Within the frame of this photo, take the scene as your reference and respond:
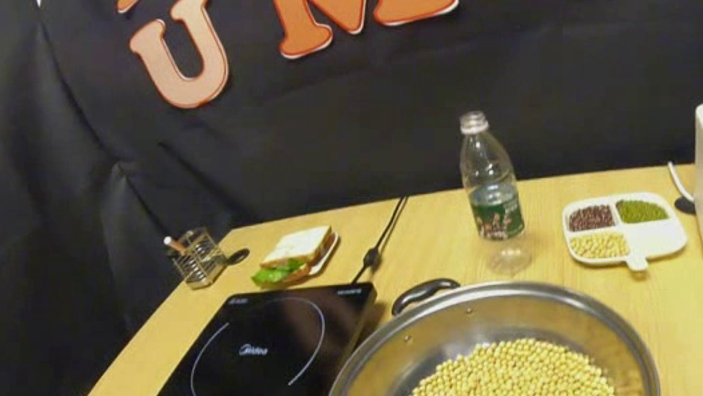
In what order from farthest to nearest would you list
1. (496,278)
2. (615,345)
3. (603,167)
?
(603,167) > (496,278) > (615,345)

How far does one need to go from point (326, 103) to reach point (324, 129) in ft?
0.188

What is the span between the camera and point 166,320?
72.2 cm

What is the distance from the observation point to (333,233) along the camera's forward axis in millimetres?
738

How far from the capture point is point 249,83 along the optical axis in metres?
0.810

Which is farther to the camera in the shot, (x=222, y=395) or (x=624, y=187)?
(x=624, y=187)

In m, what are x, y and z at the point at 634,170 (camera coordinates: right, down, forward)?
(0.494, -0.078, 0.645)

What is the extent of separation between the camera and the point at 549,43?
617mm

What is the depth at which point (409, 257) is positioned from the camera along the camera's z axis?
24.09 inches

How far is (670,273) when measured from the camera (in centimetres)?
37.3

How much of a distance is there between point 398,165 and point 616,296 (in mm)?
506

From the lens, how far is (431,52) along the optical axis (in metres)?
0.692

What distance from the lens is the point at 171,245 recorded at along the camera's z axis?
2.469ft

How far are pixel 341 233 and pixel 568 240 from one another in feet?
1.356

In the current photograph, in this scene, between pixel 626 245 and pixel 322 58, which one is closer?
pixel 626 245

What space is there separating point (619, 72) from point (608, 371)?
576 mm

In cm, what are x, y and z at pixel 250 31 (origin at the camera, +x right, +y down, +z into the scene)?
(-20.3, -36.4, 75.0)

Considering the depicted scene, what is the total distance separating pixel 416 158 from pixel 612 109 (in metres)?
0.373

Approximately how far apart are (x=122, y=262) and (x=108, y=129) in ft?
1.340

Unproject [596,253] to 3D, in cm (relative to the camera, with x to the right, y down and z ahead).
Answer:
(28.4, 6.5, 43.5)

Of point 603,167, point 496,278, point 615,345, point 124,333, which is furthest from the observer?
point 124,333

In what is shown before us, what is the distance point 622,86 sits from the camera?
0.602 meters
